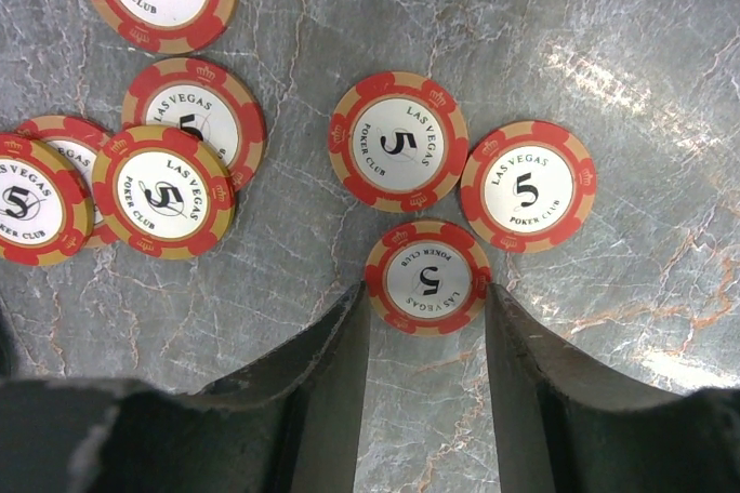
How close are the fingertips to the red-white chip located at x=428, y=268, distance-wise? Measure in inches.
0.3 inches
